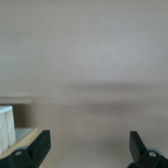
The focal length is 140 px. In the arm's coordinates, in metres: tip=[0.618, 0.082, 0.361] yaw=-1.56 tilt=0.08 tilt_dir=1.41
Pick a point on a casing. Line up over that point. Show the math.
Casing: at (3, 129)
Where the gripper would land: (104, 90)
Error right in the picture ≈ -0.303 m
Error up in the picture ≈ -0.099 m
Picture right, in the arm's axes = (cos(yaw), sin(yaw)) = (cos(-1.56), sin(-1.56)) = (0.011, -1.000)
Picture up, in the arm's axes = (-sin(yaw), cos(yaw)) = (1.000, 0.011)
Move = error right × picture right + error up × picture up = -0.303 × (0.011, -1.000) + (-0.099) × (1.000, 0.011) = (-0.102, 0.302) m
Goal = tip + move = (0.618, 0.082) + (-0.102, 0.302) = (0.516, 0.384) m
Distance to move = √((-0.102)² + 0.302²) = 0.319 m
Lined up before moving (within 0.02 m)? 0.319 ≥ 0.02, so no
